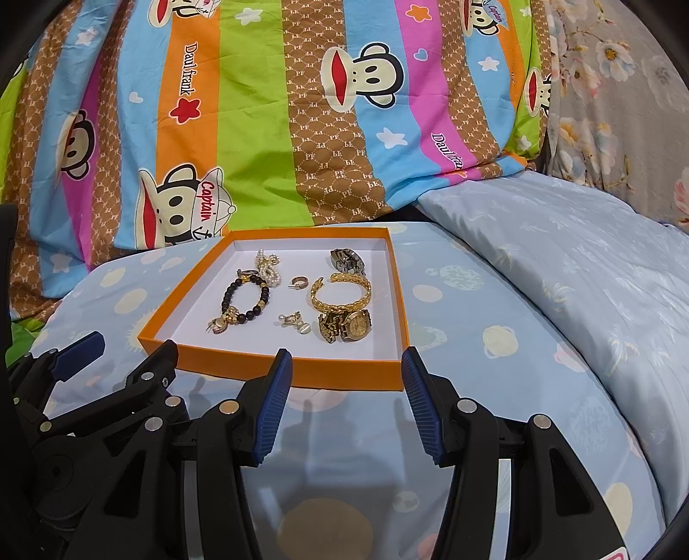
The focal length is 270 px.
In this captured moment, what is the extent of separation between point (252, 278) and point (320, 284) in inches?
3.01

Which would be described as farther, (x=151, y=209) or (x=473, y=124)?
(x=473, y=124)

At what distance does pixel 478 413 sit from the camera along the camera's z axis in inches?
2.69

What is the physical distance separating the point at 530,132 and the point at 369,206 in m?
0.723

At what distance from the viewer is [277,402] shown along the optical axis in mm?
93

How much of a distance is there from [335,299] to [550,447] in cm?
21.7

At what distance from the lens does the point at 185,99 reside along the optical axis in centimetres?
37.0

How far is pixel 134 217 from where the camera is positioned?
1.287ft

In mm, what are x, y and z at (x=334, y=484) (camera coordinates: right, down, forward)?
(-6, 106, 117)

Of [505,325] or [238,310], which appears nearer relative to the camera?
[505,325]

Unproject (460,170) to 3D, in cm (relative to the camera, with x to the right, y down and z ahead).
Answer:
(24.3, -25.5, 49.1)

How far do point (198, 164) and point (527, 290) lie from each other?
0.560 metres

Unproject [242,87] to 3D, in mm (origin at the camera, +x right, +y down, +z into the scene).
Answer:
(-217, -422, 405)

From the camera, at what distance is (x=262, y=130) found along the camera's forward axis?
42.6 cm

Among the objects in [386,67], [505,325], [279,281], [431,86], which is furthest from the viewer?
[431,86]

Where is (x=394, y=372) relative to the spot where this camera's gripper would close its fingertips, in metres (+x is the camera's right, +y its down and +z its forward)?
(0.028, 0.014, 0.028)

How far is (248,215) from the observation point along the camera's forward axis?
1.476ft

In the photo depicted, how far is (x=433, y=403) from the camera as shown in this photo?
7.7 cm

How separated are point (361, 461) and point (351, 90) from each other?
0.628 meters

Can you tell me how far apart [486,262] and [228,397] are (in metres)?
0.317

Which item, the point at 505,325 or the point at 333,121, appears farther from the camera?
the point at 333,121

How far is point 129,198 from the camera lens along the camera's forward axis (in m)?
0.387

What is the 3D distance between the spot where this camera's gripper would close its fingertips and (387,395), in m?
0.056

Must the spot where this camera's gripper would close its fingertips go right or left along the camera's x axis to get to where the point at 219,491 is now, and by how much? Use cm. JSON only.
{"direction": "left", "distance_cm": 3.1}

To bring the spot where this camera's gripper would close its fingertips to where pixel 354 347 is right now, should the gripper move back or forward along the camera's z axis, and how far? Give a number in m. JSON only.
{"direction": "forward", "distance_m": 0.073}

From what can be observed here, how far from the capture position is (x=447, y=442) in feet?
0.206

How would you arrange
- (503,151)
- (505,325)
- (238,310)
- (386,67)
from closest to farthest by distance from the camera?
1. (505,325)
2. (238,310)
3. (386,67)
4. (503,151)
